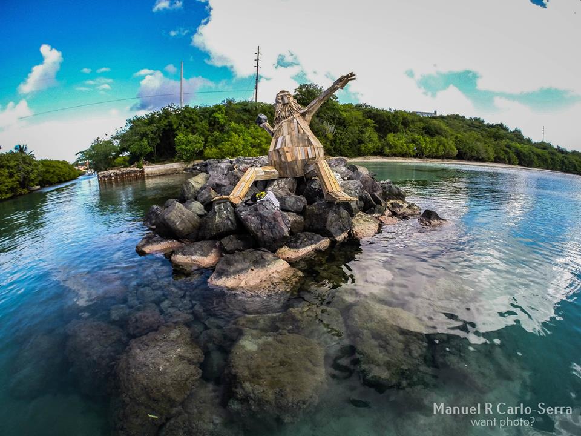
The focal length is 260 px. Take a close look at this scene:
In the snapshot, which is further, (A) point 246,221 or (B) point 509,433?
(A) point 246,221

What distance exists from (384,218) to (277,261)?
6.33 meters

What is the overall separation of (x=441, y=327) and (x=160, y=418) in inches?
195

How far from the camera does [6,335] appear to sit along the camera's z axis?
5762 millimetres

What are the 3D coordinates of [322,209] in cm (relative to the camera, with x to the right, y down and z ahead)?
(114, -31, 928)

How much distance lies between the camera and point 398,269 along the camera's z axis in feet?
24.2

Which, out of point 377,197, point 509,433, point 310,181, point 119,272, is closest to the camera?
point 509,433

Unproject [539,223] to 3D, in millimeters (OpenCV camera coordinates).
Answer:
(10799, 249, 11469)

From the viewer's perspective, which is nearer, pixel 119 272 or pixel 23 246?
pixel 119 272

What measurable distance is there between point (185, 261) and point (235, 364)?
4795mm

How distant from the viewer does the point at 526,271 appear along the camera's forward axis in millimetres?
7102

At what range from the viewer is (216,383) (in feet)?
13.5

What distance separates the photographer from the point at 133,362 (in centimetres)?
439

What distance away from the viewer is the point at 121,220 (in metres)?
14.9

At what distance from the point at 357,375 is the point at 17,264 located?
12104mm

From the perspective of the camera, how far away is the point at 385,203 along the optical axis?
13.0 metres

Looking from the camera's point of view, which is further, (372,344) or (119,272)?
(119,272)

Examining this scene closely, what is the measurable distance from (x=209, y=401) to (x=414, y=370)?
3156 millimetres

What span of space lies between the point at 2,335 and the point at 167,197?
53.9 feet

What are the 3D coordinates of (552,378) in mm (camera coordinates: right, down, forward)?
(3951, 2416, 3992)

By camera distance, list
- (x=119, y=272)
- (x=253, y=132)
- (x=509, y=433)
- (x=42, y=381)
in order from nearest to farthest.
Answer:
(x=509, y=433)
(x=42, y=381)
(x=119, y=272)
(x=253, y=132)

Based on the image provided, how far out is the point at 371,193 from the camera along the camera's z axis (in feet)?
42.0

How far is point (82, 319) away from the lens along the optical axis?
6.02m
